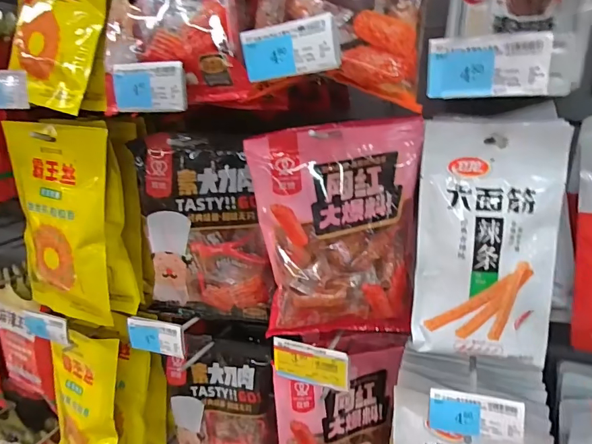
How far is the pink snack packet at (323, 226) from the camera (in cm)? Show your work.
Endpoints: (330, 124), (330, 332)
Actual size ~ 23.3 cm
Apparent size = 332 - 124 = 208 px
Focal length ~ 430 px
Depth = focal length * actual size / apparent size = 430 * 23.3 / 208 = 48.2 cm
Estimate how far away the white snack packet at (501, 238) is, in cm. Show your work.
Endpoints: (512, 114), (484, 355)
Actual size ~ 25.5 cm
Apparent size = sqrt((512 - 484)**2 + (355 - 114)**2) = 243 px
Depth = focal length * actual size / apparent size = 430 * 25.5 / 243 = 45.1 cm
